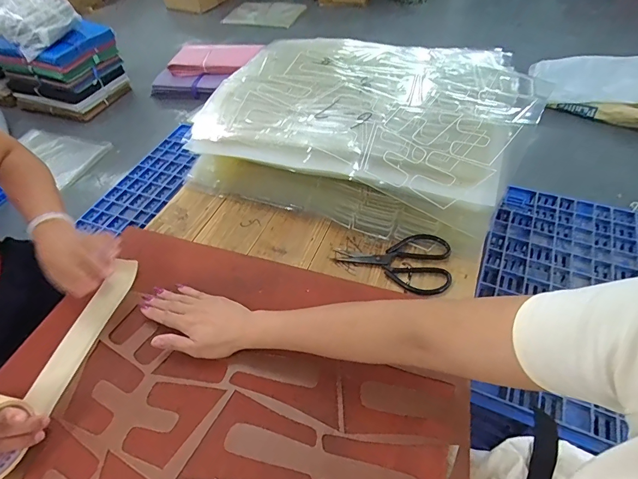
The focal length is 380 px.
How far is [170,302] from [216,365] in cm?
11.8

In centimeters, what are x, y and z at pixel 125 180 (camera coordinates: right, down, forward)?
(-61.3, -18.6, 118.9)

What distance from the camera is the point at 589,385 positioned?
0.891 feet

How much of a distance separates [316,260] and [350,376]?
0.199 meters

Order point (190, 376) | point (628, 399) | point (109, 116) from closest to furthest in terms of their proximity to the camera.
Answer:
point (628, 399) → point (190, 376) → point (109, 116)

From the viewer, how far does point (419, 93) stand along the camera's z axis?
2.257 feet

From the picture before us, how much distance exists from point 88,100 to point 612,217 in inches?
94.48

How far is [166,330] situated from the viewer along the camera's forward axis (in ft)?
1.731

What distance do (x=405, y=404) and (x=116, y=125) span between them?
7.755 ft

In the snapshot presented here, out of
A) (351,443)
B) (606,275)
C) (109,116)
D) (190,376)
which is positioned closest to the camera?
(351,443)

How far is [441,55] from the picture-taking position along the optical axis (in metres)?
0.760

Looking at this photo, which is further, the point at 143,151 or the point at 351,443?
the point at 143,151

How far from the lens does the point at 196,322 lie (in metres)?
0.514

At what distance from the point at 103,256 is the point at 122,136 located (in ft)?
6.634

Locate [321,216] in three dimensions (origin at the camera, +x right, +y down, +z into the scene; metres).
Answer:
(0.004, -0.041, 0.682)

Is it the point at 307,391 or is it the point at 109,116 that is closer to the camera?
the point at 307,391

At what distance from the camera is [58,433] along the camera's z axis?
46.3 centimetres

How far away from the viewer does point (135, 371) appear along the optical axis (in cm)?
51.0

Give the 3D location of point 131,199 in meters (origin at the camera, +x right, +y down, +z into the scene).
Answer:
(-0.572, -0.122, 1.142)

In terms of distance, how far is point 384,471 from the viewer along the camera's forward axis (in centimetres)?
41.9

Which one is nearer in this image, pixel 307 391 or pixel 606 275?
pixel 307 391

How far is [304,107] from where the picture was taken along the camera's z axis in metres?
0.689

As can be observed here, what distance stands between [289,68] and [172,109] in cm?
165.0
